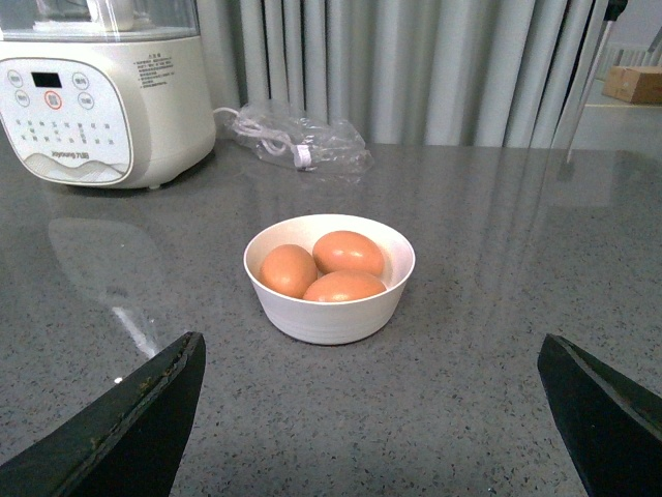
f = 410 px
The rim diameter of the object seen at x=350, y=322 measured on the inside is 11 centimetres.
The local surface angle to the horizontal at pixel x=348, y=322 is 73°.
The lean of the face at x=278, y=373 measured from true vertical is 90°.
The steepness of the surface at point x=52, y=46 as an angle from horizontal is 59°.
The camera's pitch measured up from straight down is 60°.
